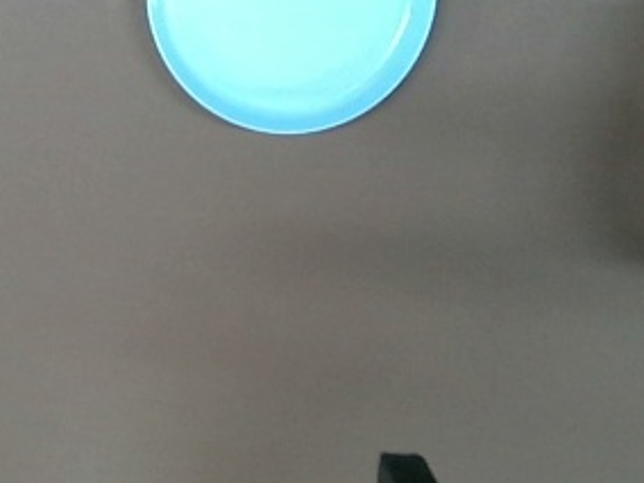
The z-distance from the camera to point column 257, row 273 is 24.9 inches.
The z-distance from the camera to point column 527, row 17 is 23.5 inches.
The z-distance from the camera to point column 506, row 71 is 23.9 inches.
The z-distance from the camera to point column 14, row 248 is 24.0 inches.
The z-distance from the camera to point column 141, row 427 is 25.9 inches.
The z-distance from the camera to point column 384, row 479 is 6.1 inches.
